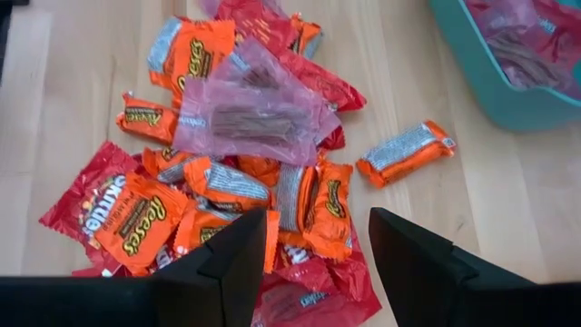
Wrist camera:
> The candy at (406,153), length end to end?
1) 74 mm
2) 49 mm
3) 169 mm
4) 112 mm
1
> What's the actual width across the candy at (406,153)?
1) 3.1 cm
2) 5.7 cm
1
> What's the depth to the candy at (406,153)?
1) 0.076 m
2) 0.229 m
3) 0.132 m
2
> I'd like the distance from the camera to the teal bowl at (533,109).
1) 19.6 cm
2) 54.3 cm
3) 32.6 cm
1
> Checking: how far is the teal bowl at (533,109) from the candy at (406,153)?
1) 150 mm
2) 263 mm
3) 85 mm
3
